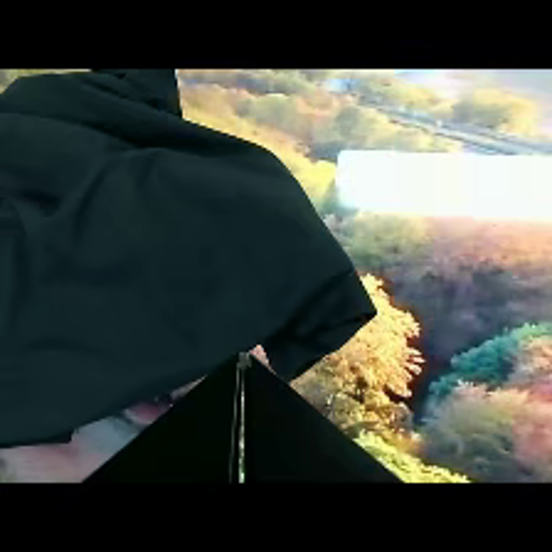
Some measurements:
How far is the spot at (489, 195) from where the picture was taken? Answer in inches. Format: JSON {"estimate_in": 15.2}
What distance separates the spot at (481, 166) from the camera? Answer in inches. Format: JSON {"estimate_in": 15.4}
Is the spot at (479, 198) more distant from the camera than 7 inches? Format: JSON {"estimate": true}
